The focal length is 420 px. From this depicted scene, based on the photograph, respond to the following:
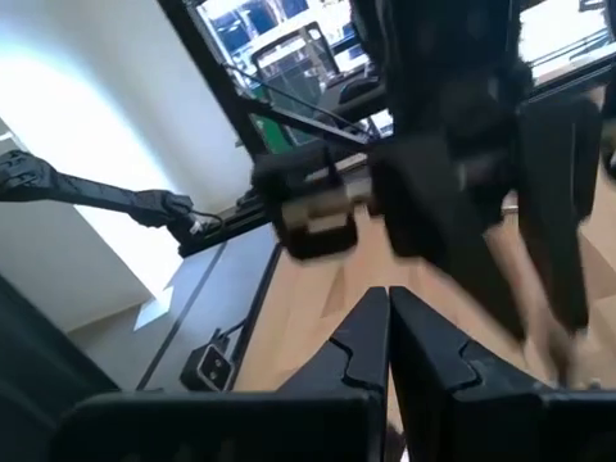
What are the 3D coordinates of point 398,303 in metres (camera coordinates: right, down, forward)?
(0.020, 0.016, 0.091)

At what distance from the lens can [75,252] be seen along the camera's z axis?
3.013 meters

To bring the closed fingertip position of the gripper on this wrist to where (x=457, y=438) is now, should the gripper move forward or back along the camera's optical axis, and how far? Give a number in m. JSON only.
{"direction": "back", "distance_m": 0.054}

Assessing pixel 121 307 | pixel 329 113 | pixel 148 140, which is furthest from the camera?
pixel 148 140

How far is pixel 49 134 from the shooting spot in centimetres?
276.2

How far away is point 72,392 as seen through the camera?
2199 millimetres

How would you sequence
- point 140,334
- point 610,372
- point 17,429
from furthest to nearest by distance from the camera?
point 140,334 → point 17,429 → point 610,372

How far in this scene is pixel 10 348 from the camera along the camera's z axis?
2055 millimetres

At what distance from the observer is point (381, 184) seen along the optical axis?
15.8 cm

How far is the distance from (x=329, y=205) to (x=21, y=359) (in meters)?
2.393

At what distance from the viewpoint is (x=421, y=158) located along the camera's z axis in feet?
0.489

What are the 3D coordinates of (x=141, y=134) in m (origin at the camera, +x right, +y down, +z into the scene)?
(-1.297, -0.766, 3.410)

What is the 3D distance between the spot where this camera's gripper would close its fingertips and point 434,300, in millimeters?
340

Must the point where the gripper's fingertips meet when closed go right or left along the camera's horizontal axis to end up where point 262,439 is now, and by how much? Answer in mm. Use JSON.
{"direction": "left", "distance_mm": 26}

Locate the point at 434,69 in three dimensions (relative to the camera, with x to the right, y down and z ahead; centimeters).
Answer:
(5.0, -6.4, 16.0)

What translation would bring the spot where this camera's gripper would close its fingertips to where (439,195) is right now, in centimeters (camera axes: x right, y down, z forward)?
(2.5, -3.1, 3.6)

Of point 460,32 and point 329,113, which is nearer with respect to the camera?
point 460,32

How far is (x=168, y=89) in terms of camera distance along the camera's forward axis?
3.246m

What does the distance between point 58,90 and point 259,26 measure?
1473 mm

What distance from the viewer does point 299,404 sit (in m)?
0.035

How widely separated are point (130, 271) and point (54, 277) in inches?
20.63

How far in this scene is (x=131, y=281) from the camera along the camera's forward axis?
311.8cm

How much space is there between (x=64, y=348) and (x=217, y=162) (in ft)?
5.843

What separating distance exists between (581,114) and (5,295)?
2.536 m

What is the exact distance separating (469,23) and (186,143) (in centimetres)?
349.7

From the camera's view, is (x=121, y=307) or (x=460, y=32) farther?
(x=121, y=307)

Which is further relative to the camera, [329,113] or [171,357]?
[171,357]
